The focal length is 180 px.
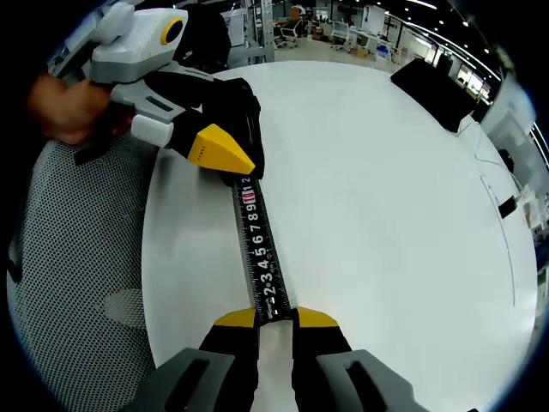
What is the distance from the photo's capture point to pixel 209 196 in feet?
0.56

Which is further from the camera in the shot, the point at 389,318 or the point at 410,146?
the point at 410,146

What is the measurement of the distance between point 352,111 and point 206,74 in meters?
0.22

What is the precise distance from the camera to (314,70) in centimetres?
30.5

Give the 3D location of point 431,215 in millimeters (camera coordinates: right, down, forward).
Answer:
(179, -3, 154)

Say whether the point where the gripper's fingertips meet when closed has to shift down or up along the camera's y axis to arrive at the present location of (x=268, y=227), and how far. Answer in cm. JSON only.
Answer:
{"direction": "up", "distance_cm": 5.5}

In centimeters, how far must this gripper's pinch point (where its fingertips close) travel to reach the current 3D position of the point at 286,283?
1.5

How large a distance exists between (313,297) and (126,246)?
0.20m

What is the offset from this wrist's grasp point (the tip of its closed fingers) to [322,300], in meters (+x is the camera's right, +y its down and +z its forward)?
(0.032, 0.003, 0.002)

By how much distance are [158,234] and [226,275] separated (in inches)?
3.34

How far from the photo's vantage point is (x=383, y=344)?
107 millimetres

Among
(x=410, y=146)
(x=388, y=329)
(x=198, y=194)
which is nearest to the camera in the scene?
(x=388, y=329)

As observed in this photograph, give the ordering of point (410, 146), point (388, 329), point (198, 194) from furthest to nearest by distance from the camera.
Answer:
point (410, 146) → point (198, 194) → point (388, 329)

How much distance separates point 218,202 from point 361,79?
1.387ft

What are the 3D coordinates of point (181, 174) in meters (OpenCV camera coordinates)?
(-0.109, -0.050, 0.185)

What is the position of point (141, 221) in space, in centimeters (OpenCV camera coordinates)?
(-16.5, 0.5, 17.9)

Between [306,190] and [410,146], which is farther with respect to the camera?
[410,146]

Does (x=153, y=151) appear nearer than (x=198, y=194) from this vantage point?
No

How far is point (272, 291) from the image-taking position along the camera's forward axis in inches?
4.41

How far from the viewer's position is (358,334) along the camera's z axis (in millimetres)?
114

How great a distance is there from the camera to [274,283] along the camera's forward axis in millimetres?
115

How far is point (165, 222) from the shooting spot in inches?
6.30

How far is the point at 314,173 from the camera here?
177mm

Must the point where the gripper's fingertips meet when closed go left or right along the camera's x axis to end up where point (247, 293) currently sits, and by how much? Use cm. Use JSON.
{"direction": "left", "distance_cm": 2.6}

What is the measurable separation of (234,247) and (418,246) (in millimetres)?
178

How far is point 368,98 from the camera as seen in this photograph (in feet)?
0.83

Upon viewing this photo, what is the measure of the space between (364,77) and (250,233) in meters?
0.46
